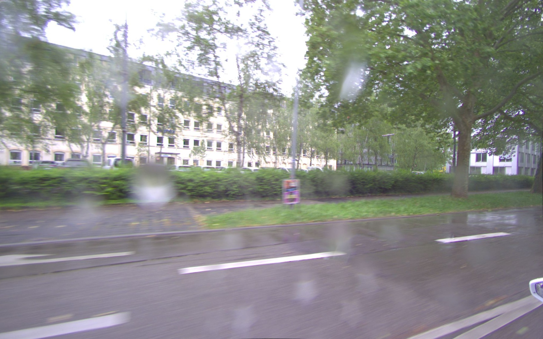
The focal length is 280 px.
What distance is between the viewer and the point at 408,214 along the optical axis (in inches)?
441

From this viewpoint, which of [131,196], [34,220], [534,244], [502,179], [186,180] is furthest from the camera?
[502,179]

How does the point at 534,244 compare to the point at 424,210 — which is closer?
the point at 534,244

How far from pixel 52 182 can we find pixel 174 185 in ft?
14.3

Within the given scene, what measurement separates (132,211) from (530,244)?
1140 cm

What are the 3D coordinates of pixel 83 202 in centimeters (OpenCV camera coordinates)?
(-726, 116, 1062)

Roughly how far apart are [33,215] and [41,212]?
3.50 ft

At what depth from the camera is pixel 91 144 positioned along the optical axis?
46.1 m

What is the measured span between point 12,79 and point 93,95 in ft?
48.5

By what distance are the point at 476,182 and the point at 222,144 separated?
1783 inches

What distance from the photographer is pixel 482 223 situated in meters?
9.39

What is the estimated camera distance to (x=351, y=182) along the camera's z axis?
61.3ft

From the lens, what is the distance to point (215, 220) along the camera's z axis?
334 inches

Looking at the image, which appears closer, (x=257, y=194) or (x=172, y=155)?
(x=257, y=194)

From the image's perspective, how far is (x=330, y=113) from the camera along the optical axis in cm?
1567

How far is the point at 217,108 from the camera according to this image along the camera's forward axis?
645 inches

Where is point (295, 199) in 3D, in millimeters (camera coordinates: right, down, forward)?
(842, 993, 10513)

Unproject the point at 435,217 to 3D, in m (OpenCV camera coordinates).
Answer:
(7.78, 2.11, 13.35)

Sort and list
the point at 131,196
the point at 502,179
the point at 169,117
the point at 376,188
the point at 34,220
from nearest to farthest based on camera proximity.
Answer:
the point at 34,220 < the point at 131,196 < the point at 376,188 < the point at 169,117 < the point at 502,179

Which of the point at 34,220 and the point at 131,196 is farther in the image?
the point at 131,196

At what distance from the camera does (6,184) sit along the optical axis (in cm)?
968

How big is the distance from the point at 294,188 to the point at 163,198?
586cm

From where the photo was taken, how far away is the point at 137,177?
39.0 ft
